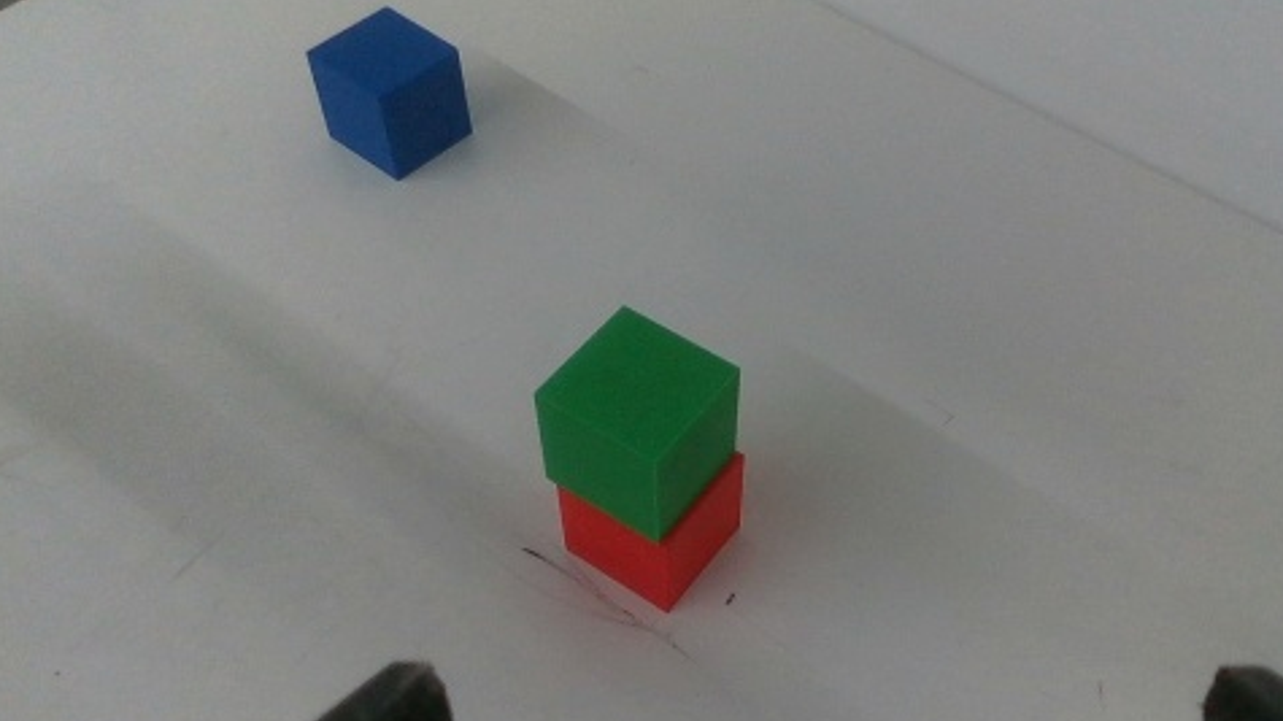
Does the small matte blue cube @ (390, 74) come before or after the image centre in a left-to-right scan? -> before
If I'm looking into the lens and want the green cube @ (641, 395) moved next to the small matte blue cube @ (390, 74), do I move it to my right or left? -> right
